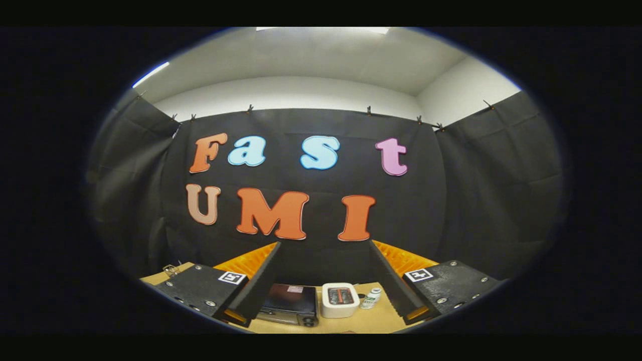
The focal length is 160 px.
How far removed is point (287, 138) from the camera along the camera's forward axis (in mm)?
843

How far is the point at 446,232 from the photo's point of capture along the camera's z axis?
83.1 centimetres

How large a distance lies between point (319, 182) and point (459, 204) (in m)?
0.893

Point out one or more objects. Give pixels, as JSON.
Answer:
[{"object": "small white bottle", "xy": [371, 298]}, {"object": "white toaster", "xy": [340, 300]}, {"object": "tan tabletop", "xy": [361, 323]}]

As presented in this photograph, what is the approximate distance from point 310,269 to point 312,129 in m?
0.864

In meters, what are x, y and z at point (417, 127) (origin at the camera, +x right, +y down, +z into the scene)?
(0.637, -0.478, 0.944)

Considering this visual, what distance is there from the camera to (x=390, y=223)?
31.98 inches

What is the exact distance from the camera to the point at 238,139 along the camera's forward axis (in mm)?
834

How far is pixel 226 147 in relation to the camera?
0.825 m

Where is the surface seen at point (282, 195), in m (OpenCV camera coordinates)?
(-0.216, 0.049, 0.793)

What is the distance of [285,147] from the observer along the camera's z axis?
833mm

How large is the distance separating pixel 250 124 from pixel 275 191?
502 millimetres

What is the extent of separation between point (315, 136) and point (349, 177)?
314 mm

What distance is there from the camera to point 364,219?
0.804m

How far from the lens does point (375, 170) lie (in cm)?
85.1
